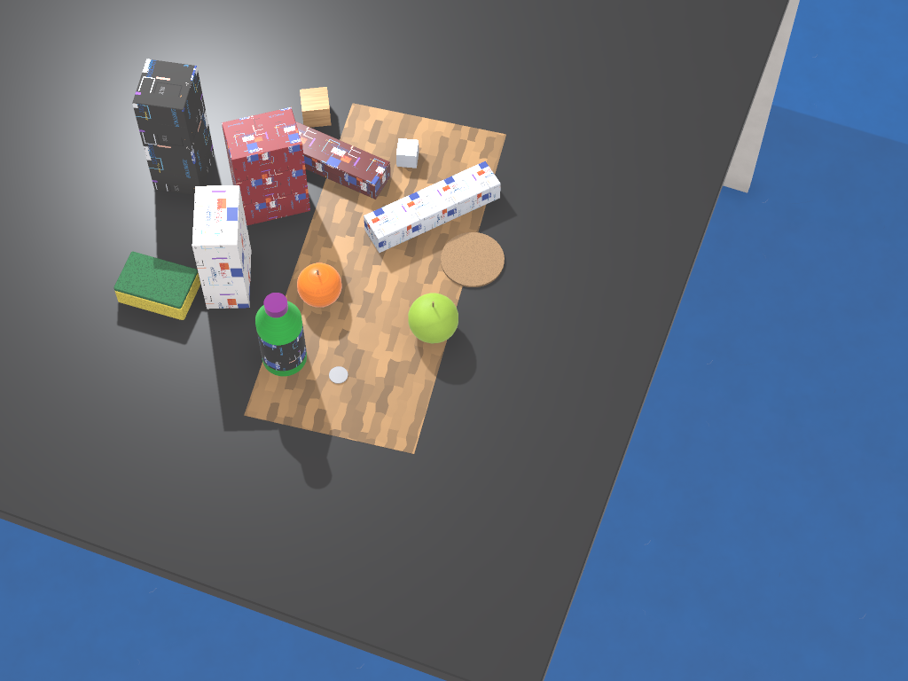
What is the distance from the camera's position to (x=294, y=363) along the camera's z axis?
2279 mm

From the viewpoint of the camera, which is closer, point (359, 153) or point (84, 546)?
point (84, 546)

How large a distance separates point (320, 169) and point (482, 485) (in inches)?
21.02

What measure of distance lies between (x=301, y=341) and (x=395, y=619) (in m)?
0.39

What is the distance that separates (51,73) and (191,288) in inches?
17.99

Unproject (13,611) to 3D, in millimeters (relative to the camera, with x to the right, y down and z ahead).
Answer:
(-710, 437, 2783)

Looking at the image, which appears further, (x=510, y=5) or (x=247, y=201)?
(x=510, y=5)

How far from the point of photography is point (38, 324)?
2337 mm

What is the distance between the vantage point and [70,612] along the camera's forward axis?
278.3 centimetres

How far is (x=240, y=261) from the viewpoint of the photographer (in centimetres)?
225.1

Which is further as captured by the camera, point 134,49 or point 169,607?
point 169,607

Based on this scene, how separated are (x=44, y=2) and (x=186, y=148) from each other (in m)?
0.45

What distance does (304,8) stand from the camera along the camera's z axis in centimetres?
261.2

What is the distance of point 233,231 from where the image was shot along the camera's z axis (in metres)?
2.22

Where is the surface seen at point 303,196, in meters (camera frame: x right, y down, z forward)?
(-0.208, -0.200, 2.394)

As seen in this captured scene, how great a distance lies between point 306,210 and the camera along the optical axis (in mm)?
2426

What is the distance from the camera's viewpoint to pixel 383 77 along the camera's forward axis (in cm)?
254.7

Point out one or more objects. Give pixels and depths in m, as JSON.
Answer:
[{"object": "block", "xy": [315, 106], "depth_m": 2.471}]
